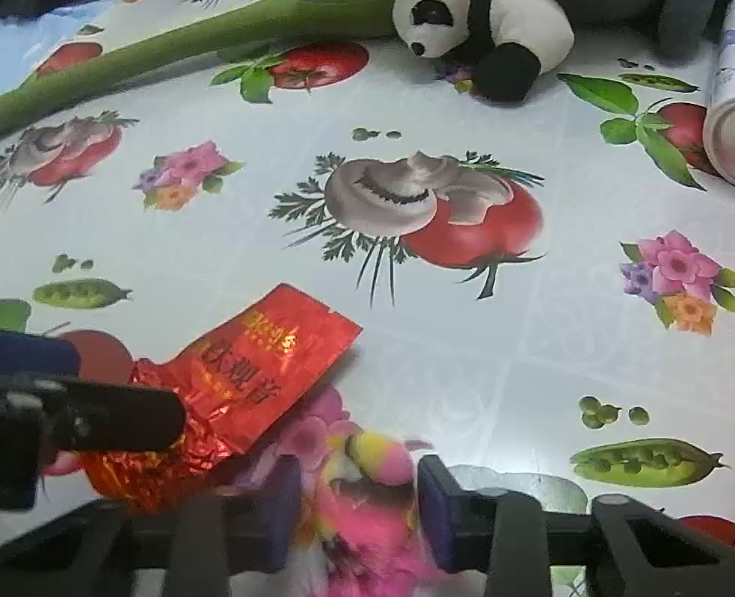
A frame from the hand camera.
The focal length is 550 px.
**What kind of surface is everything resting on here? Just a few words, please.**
A white tablecloth printed with vegetables and flowers

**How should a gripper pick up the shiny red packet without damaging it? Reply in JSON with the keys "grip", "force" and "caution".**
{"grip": "pinch it across the flatter end", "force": "light", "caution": "the foil is thin and may crumple or tear, so avoid squeezing whatever is inside"}

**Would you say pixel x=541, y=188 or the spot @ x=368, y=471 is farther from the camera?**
pixel x=541, y=188

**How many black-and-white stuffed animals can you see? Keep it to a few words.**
Just one

